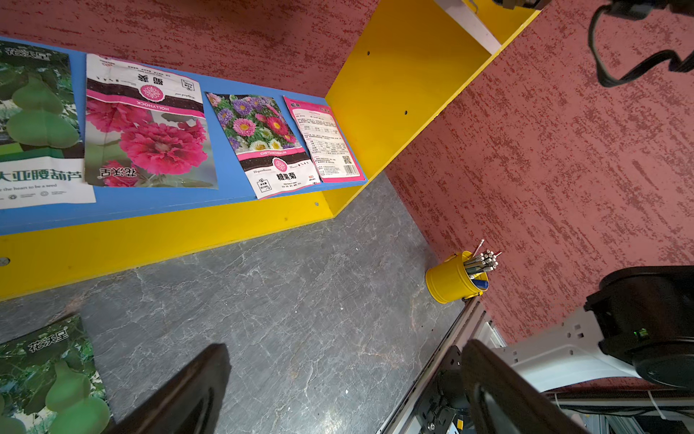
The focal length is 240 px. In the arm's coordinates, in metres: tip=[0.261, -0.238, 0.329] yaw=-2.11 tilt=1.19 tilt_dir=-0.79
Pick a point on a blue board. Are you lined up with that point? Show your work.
Blue board: pixel (119, 202)
Where the gripper would land, going straight down: (209, 394)
Error right in the image ≈ -0.142 m
Error up in the image ≈ 0.130 m
Image right, in the arm's axes = (cos(yaw), sin(yaw)) = (cos(-2.11), sin(-2.11)) = (-0.513, -0.858)
Image up, in the arm's axes = (-sin(yaw), cos(yaw)) = (0.858, -0.513)
Move = error right × image right + error up × image up = -0.142 × (-0.513, -0.858) + 0.130 × (0.858, -0.513) = (0.184, 0.055) m
Goal = tip + move = (0.261, -0.238) + (0.184, 0.055) = (0.445, -0.183) m
Length of the move = √(0.184² + 0.055²) = 0.192 m
Lined up (within 0.02 m)? 0.192 ≥ 0.02, so no
